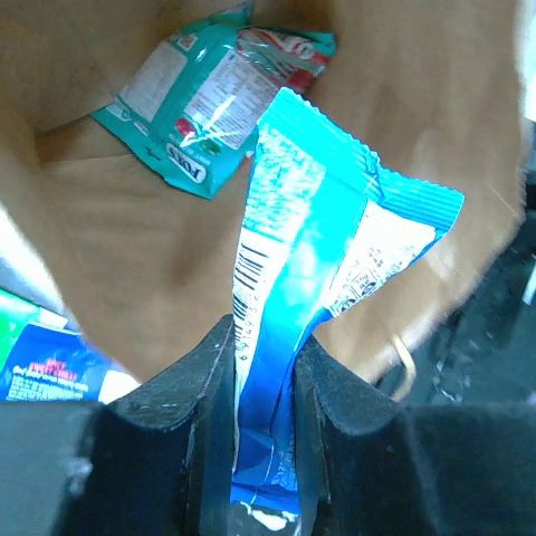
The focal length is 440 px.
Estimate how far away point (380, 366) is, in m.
0.24
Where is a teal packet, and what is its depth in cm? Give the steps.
Position in the image: (212, 99)
Edges: (145, 165), (264, 28)
Size in pixels = √((264 - 145)² + (165 - 28)²) = 181 px
Physical size ≈ 14.0 cm
Depth = focal length · physical size / size in pixels = 440 · 14.0 / 181 = 34.0 cm
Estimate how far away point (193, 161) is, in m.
0.34
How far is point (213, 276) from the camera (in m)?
0.31
